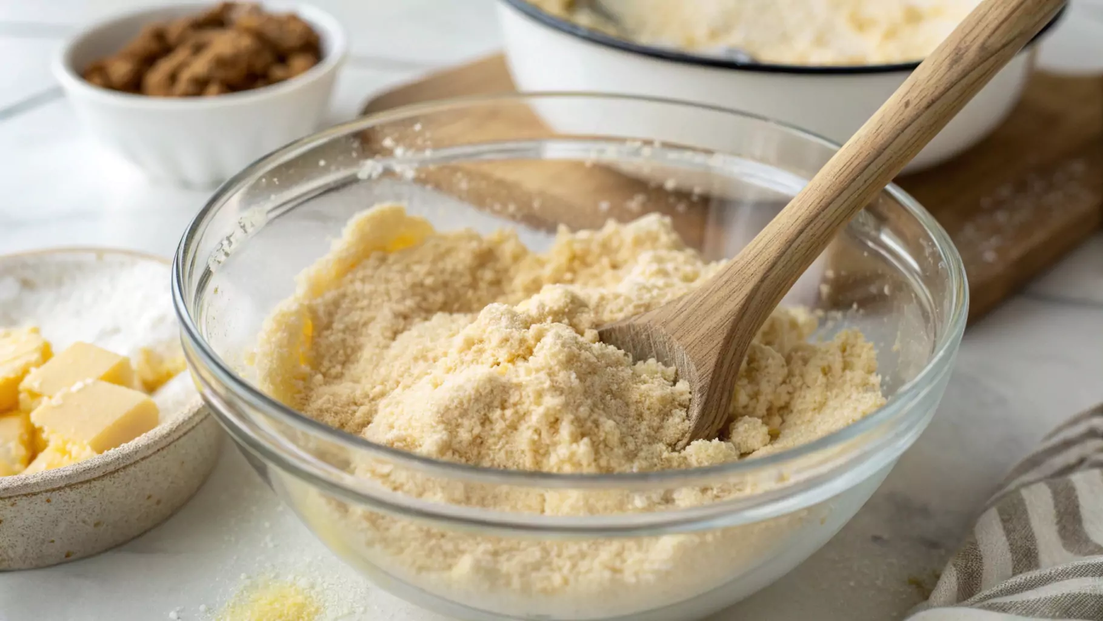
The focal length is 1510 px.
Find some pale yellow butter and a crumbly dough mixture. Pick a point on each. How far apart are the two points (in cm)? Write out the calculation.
Pale yellow butter: pixel (94, 417), depth ≈ 46.7 cm
Crumbly dough mixture: pixel (537, 398), depth ≈ 42.1 cm
Gap across the image ≈ 13.8 cm
Depth gap = 46.7 - 42.1 = 4.6 cm
Straight-line distance = √(gap across the image² + depth gap²) = √(13.8² + 4.6²) = 14.5 cm
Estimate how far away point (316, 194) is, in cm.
51.9
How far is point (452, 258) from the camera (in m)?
0.517
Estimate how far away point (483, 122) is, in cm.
55.3
